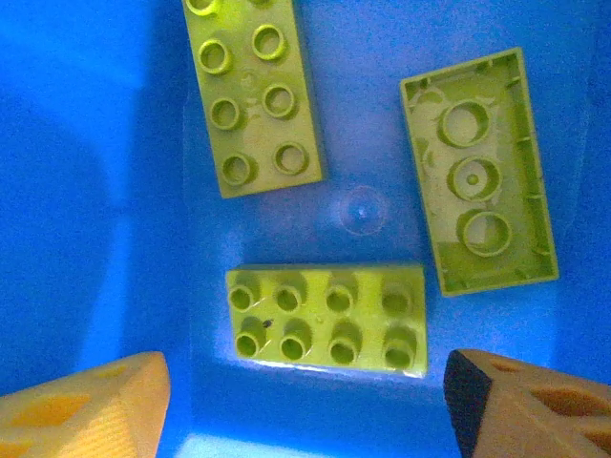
**Question:** Suppose a bug flipped the camera feed horizontally. Would the lime green brick located at (347, 317) then show up to the left or right of the lime green lego located at (468, 110)?
A) left
B) right
**Answer:** B

**Question:** To pan the camera from the lime green brick located at (347, 317) toward the lime green lego located at (468, 110), which way should it turn, right or left?
A) right
B) left
**Answer:** A

